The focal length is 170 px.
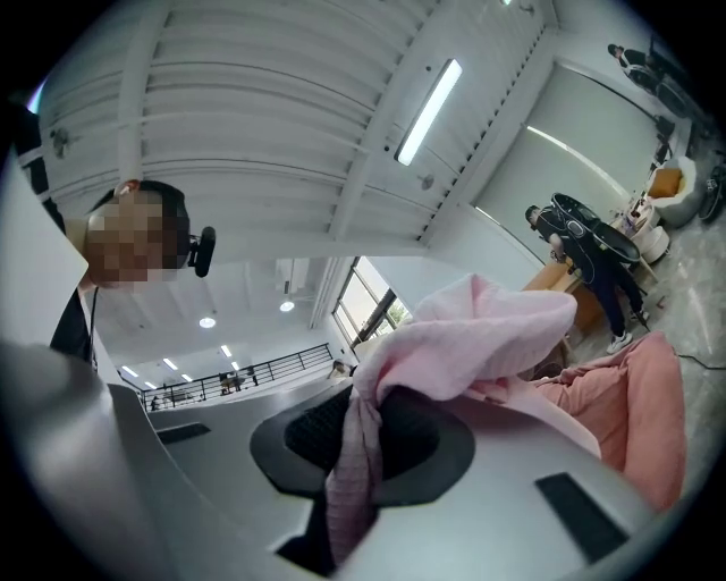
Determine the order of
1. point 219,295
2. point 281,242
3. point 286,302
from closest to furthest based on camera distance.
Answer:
point 281,242 → point 219,295 → point 286,302

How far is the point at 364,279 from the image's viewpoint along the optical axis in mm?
5650

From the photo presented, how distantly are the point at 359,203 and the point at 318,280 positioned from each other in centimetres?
455.5

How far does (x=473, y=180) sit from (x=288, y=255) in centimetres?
325.9

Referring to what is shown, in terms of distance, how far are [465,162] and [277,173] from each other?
304.1cm

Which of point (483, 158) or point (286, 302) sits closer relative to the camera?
point (483, 158)

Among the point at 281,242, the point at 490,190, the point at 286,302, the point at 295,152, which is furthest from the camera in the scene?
the point at 286,302

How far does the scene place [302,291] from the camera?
20.928 ft

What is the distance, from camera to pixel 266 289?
211.96 inches

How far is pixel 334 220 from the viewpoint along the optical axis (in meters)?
2.02

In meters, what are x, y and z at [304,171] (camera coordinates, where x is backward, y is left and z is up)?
(-1.439, 0.633, 1.235)

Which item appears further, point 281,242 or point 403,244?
point 403,244

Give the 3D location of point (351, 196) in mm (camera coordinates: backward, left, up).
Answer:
(-1734, 189, 1090)

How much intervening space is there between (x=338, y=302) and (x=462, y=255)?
17.505 ft

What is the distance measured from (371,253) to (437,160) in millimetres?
1759

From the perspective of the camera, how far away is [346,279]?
6485 mm

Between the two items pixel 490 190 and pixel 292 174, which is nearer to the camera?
pixel 292 174

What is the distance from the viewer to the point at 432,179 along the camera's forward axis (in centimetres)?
180.7

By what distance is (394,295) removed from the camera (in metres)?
4.71

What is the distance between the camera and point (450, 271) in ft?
10.24

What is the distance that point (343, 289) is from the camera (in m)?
6.77

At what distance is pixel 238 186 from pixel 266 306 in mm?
5604

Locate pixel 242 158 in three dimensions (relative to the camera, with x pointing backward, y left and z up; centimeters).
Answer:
(-104.4, 108.0, 118.2)
